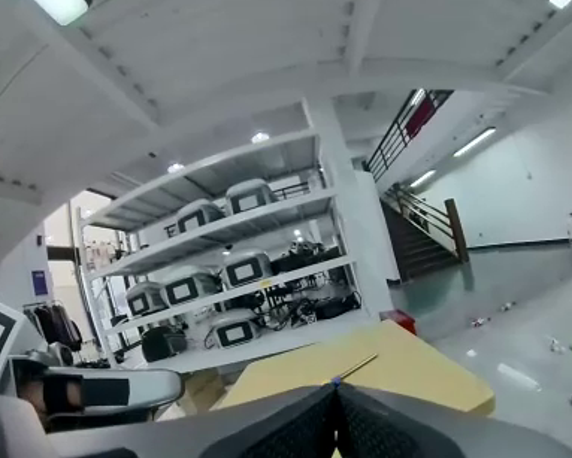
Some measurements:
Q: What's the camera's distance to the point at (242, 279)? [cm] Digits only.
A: 151
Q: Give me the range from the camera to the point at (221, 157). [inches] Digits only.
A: 58
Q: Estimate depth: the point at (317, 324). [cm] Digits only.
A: 144
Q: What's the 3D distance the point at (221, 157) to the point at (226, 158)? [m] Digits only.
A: 0.03
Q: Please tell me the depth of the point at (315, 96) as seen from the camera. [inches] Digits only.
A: 79
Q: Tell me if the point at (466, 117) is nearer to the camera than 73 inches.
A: no
